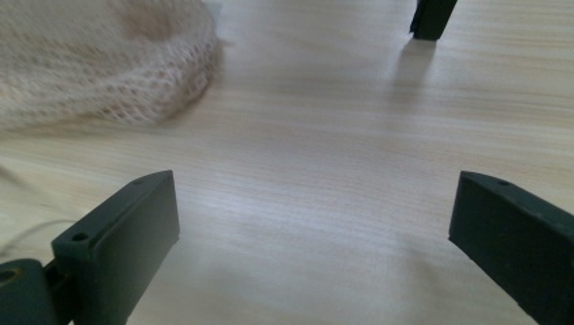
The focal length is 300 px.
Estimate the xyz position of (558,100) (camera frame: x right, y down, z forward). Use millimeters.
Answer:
(132, -30, 142)

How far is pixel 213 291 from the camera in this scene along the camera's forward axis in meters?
0.107

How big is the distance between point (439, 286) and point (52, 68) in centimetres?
21.2

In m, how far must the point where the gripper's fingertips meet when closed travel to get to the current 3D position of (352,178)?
0.025

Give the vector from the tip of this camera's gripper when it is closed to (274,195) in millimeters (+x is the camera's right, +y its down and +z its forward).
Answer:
(-14, 8, 13)

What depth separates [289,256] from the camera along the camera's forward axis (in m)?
0.112

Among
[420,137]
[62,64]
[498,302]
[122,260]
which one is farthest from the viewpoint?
[62,64]

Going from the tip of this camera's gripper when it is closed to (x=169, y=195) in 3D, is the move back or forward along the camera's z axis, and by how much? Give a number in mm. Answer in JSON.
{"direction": "back", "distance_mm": 32}

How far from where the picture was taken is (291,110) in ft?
0.487

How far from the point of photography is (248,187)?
0.128 m

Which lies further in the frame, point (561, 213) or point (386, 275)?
point (386, 275)

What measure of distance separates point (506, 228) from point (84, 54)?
0.667 ft

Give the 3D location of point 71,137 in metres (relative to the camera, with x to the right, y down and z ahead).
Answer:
(-0.109, -0.013, 0.148)

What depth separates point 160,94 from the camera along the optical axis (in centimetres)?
13.6

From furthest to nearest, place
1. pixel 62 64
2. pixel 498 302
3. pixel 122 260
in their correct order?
pixel 62 64 → pixel 498 302 → pixel 122 260

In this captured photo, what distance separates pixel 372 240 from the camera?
113 mm

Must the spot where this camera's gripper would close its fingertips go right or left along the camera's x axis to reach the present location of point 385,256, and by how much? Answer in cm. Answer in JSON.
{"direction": "right", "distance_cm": 2.8}

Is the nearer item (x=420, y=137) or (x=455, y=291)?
(x=455, y=291)

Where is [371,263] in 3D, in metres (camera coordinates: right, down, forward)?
(0.032, 0.038, 0.109)

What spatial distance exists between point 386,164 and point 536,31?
13.1 cm

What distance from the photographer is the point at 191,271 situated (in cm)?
11.1

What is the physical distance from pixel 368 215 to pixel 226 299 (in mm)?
63

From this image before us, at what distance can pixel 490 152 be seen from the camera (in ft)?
0.425

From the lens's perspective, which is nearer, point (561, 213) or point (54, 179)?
point (561, 213)

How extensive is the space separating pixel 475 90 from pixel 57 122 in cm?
21.6

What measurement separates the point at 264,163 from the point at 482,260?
0.287ft

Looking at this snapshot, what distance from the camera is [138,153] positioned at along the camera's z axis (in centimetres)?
14.1
